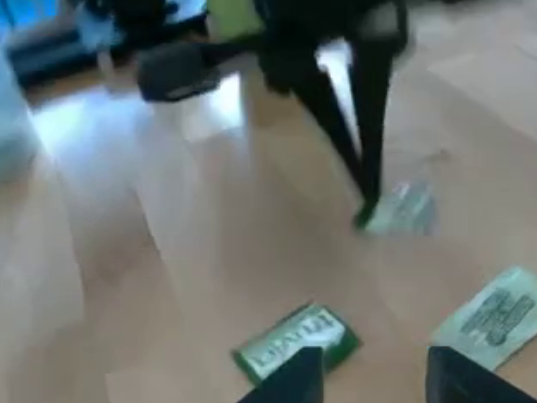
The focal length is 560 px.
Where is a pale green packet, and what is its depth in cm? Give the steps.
Location: (518, 303)
Edges: (478, 294), (521, 346)
Apparent size = √((521 − 478)² + (346 − 294)²) = 67 px
True size ≈ 3.3 cm
Distance = focal length × true size / apparent size = 560 × 3.3 / 67 = 27.6 cm
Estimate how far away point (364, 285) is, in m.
0.29
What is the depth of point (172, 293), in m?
0.31
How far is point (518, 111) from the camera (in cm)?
37.5
